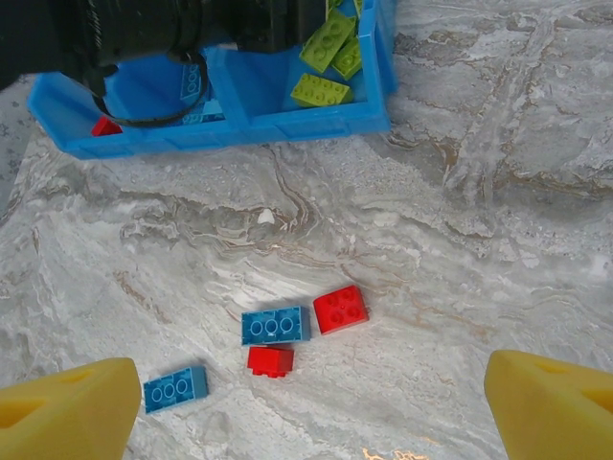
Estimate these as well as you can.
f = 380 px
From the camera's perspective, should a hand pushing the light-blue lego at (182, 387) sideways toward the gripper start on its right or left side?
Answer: left
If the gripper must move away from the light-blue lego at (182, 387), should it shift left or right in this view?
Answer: right
